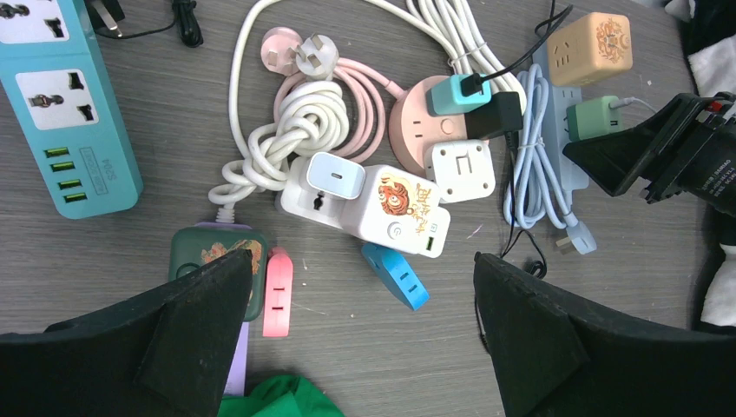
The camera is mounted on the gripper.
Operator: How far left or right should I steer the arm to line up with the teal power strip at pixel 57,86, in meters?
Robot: 0.187 to the left
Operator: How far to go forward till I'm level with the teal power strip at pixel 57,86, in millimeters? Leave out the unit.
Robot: 122
